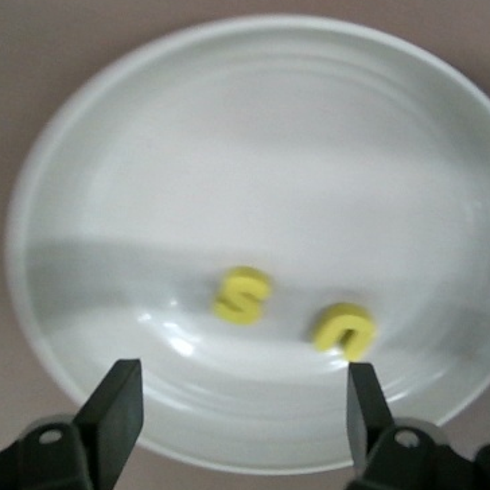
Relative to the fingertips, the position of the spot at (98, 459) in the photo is lower.
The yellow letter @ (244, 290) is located 5 cm from the end effector's fingertips.
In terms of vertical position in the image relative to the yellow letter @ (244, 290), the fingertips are further down.
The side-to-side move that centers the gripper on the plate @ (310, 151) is 2 cm right.
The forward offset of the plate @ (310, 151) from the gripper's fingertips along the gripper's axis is 4 cm.
